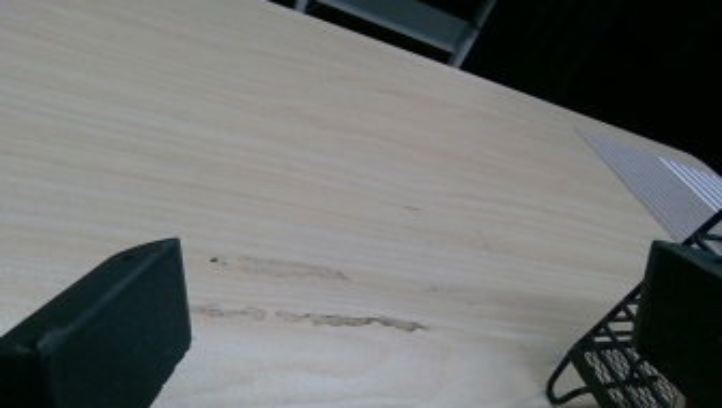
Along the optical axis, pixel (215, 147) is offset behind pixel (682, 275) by 16.0 centimetres.
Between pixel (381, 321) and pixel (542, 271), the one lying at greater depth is pixel (542, 271).
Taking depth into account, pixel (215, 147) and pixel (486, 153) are 21.5 centimetres apart.
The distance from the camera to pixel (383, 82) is 39.0 centimetres.
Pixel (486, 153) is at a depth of 36.7 centimetres.
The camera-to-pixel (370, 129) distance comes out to 31.8 centimetres.
